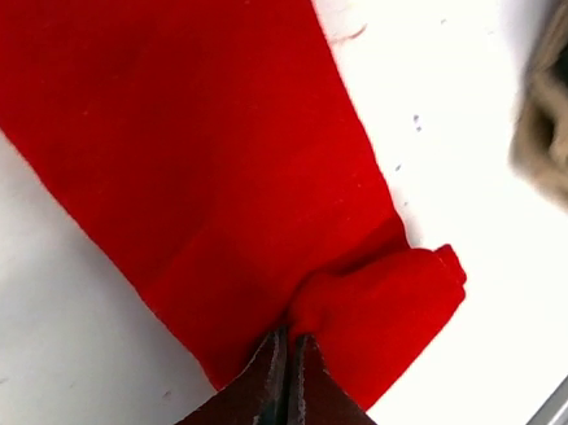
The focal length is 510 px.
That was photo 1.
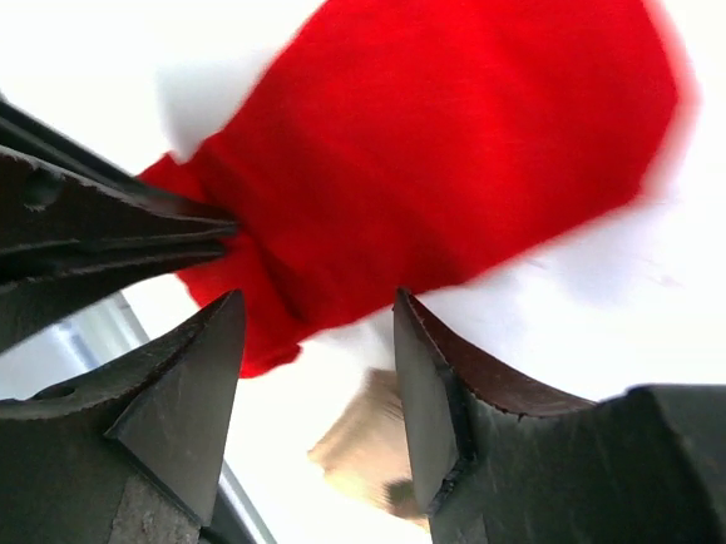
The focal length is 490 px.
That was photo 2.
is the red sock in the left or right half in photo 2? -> right
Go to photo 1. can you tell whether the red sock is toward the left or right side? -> left
